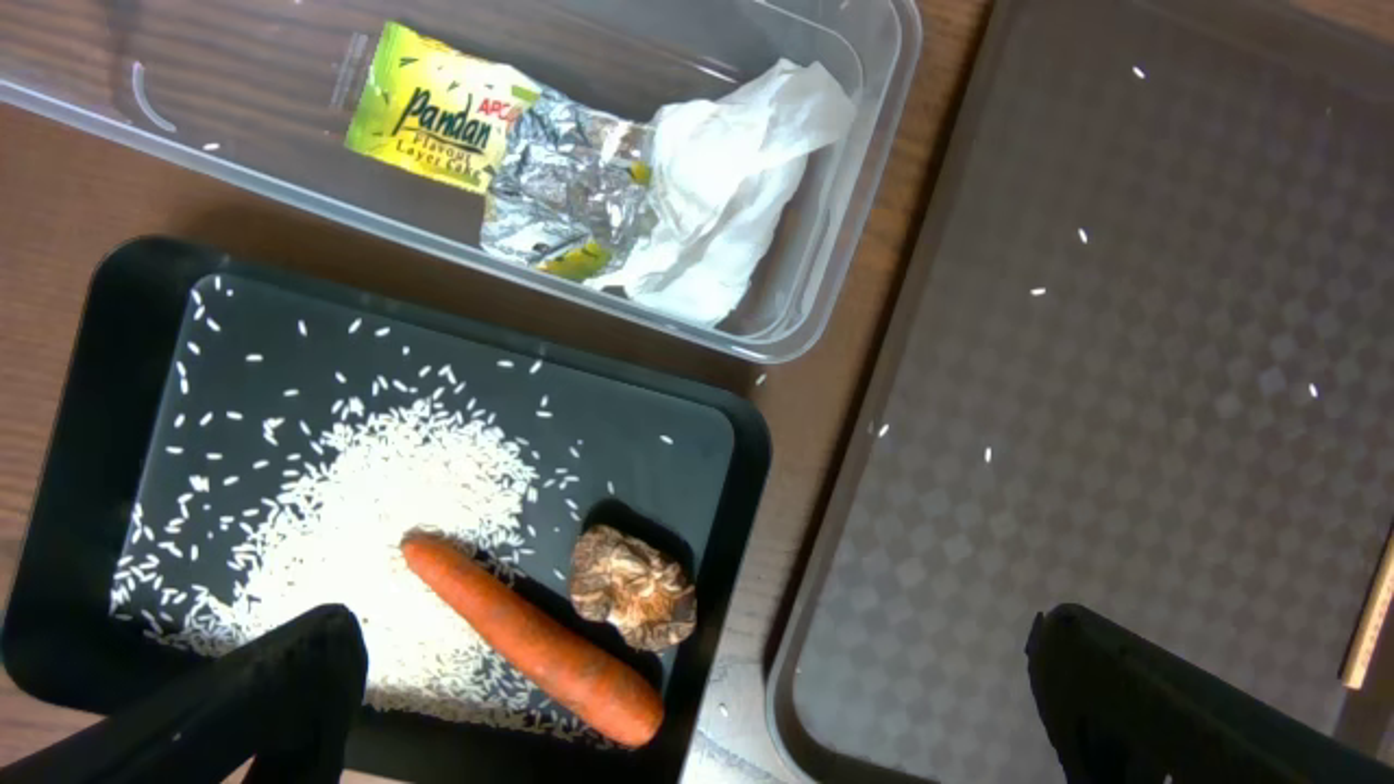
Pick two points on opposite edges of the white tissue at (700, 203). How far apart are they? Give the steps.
Actual span ≈ 11.4 cm
Edge pixels: (639, 300), (790, 61)
Span in the image = √((790 - 639)² + (300 - 61)²) = 283 px
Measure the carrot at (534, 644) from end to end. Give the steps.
Actual span ≈ 13.4 cm
Edge pixels: (403, 554), (657, 729)
Span in the image = √((657 - 403)² + (729 - 554)²) = 308 px
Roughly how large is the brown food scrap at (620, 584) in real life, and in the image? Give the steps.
Actual span ≈ 6.1 cm
Edge pixels: (574, 557), (694, 627)
Span in the image = √((694 - 574)² + (627 - 557)²) = 139 px
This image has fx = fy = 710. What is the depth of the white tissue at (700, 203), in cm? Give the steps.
Depth = focal length · actual span / span in the image = 710 · 11.4 / 283 = 28.6 cm
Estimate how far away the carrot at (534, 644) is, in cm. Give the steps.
Depth = focal length · actual span / span in the image = 710 · 13.4 / 308 = 30.9 cm
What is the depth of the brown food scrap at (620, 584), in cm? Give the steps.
Depth = focal length · actual span / span in the image = 710 · 6.1 / 139 = 31.2 cm
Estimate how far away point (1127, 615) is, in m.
0.340
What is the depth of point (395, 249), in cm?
31.5
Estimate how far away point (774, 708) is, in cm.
33.1
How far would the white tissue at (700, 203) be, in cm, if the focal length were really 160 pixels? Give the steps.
Depth = focal length · actual span / span in the image = 160 · 11.4 / 283 = 6.4 cm
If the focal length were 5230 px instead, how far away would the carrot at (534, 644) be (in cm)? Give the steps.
Depth = focal length · actual span / span in the image = 5230 · 13.4 / 308 = 227.5 cm
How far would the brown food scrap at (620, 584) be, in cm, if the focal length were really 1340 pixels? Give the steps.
Depth = focal length · actual span / span in the image = 1340 · 6.1 / 139 = 58.8 cm
